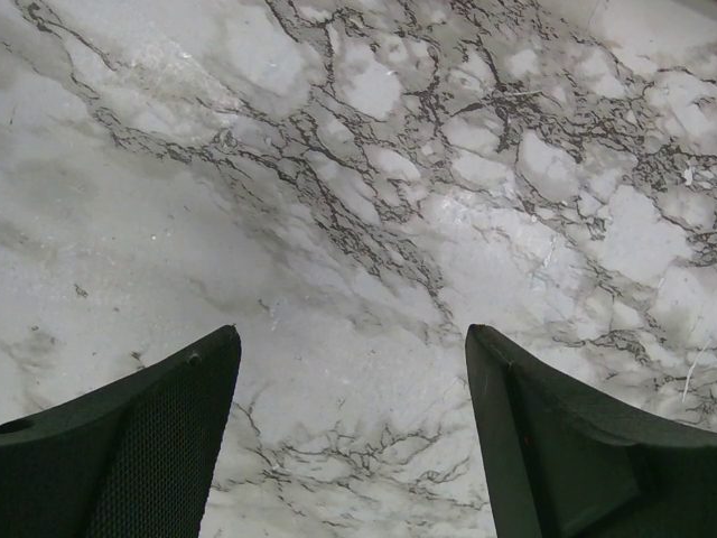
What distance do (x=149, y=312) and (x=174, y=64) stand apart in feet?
0.31

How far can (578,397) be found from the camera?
0.09 meters

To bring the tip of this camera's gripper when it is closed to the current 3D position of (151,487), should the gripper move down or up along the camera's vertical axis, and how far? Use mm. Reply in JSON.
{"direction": "down", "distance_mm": 20}

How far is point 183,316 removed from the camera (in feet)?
0.66

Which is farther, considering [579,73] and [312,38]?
[579,73]

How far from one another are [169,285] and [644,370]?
0.25m

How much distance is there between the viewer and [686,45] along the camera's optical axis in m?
0.23

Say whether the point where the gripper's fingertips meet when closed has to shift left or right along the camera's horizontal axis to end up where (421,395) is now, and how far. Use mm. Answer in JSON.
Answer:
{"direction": "right", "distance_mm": 33}

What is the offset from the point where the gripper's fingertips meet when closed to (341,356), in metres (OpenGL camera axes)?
(-0.006, -0.020, -0.073)

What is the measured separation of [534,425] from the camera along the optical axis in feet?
0.28

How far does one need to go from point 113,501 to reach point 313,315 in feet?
0.46

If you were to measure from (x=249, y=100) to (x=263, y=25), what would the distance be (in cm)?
2.8

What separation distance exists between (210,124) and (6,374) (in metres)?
0.12

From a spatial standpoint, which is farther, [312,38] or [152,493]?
[312,38]

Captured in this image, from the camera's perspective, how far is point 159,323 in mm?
200

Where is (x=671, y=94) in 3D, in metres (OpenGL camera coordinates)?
(0.153, 0.085, -0.230)

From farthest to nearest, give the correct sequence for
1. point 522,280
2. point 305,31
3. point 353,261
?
point 522,280 → point 353,261 → point 305,31

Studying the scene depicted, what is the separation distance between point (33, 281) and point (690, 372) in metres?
0.34

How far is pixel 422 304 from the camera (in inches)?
8.86

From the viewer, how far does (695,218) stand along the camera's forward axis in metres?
0.25

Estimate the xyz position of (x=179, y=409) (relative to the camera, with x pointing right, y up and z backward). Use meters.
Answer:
(-0.037, -0.029, -0.102)

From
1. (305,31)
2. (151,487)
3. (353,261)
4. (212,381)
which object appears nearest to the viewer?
(151,487)

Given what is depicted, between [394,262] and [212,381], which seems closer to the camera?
[212,381]

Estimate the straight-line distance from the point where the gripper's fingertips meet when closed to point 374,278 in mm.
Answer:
70

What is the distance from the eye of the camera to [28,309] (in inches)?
7.39

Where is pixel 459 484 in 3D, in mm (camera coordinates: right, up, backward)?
(54, -115, -254)

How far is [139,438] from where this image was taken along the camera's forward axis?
0.09m
